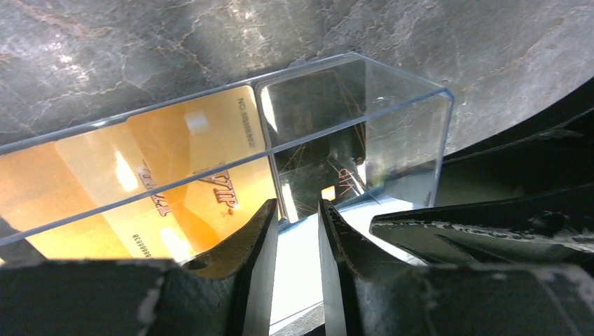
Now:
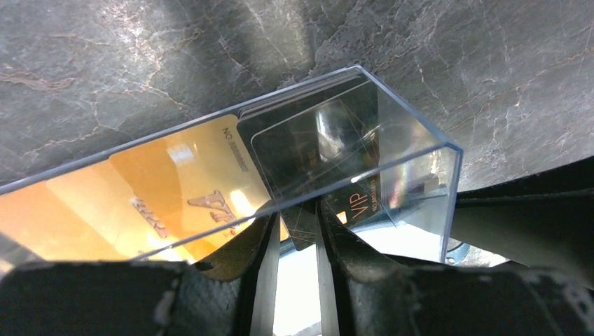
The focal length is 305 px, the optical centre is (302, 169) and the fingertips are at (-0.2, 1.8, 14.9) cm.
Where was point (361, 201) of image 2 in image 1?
[348, 178]
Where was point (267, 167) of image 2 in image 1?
[274, 138]
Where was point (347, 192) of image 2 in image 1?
[337, 165]
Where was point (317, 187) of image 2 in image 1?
[313, 160]
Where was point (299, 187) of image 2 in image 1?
[299, 159]
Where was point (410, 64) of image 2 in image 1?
[393, 58]
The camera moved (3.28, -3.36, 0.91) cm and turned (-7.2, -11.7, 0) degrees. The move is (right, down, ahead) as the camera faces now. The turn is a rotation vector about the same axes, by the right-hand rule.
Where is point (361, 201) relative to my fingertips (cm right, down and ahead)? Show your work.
Same point in image 1: (348, 178)
Lens distortion: small
With the camera's turn undone = (348, 178) rotated by (7.2, 11.7, 0) degrees = (415, 139)
Disparity in y = 139 - 201 = -62 px
Pixels from centre = 139 - 169 = -30 px
Depth = (focal length · move down - pixels from centre · move ahead) / disparity = (305 · (-3.36) - (-30) · 0.91) / (-62) = (-1024.8 - (-27.3)) / (-62) = -997.5 / (-62) = 16.1 cm
Right of the camera = (x - centre x) · depth / focal length = (361 - 302) · 16.1 / 305 = 3.1 cm
Down from the camera = (y - centre y) · depth / focal length = (201 - 169) · 16.1 / 305 = 1.7 cm
From the fingertips = (right, down, depth) - fingertips = (3.1, 1.7, 16.1) - (-0.2, 1.8, 14.9) = (3.3, -0.1, 1.2) cm
Between the fingers? maybe
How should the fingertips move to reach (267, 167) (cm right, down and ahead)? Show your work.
Same point in image 1: (274, 138)
Lens distortion: small
With the camera's turn undone = (274, 138) rotated by (7.2, 11.7, 0) degrees = (337, 98)
Disparity in x = 337 - 267 = 70 px
Pixels from centre = 337 - 302 = 35 px
Depth = (focal length · move right - pixels from centre · move ahead) / disparity = (305 · 3.28 - 35 · 0.91) / 70 = (1000.4 - 31.85) / 70 = 968.55 / 70 = 13.8 cm
Right of the camera = (x - centre x) · depth / focal length = (267 - 302) · 13.8 / 305 = -1.6 cm
Down from the camera = (y - centre y) · depth / focal length = (167 - 169) · 13.8 / 305 = -0.1 cm
From the fingertips = (right, down, depth) - fingertips = (-1.6, -0.1, 13.8) - (-0.2, 1.8, 14.9) = (-1.4, -1.9, -1.1) cm
Between the fingers? no
